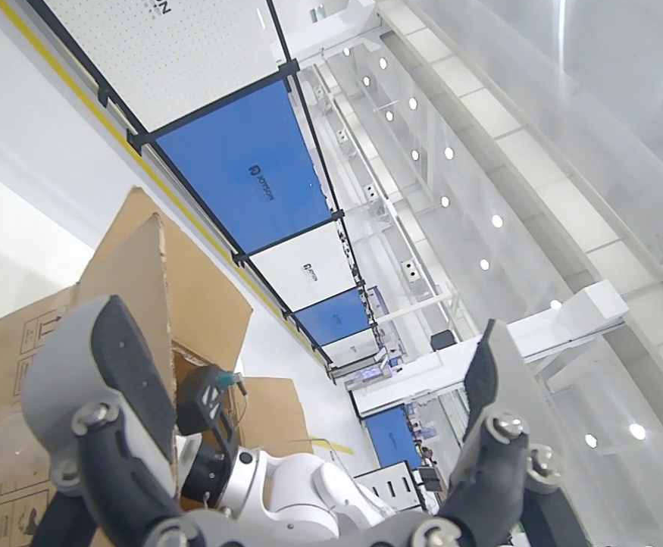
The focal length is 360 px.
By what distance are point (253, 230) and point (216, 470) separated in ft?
10.287

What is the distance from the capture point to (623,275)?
5.801 meters

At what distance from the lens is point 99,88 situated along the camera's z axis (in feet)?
6.941

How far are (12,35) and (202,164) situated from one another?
125.7 centimetres

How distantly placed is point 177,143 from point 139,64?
1.753ft

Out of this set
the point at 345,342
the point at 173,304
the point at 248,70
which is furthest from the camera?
the point at 345,342

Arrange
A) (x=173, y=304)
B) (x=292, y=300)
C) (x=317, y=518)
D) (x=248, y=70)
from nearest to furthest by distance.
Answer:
(x=317, y=518) < (x=173, y=304) < (x=248, y=70) < (x=292, y=300)

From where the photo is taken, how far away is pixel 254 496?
0.339 metres

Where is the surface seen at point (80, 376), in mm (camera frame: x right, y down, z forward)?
(-57, 23, 77)

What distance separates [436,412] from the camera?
7.259 m

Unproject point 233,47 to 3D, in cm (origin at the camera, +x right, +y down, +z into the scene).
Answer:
(-56.9, -131.2, 214.2)

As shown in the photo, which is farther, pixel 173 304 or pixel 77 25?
pixel 77 25

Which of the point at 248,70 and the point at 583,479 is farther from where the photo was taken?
the point at 583,479

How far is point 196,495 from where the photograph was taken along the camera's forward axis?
329mm

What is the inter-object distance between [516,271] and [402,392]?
3054mm

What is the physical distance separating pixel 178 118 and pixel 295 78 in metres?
0.801

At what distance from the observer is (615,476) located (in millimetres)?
5813

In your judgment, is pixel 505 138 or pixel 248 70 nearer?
pixel 248 70

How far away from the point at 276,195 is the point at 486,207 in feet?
17.563

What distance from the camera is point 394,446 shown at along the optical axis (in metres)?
6.907

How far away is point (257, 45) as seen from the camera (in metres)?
2.177

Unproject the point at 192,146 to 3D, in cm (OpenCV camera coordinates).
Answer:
(-97.0, -89.1, 254.1)

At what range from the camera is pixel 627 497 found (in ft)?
18.447
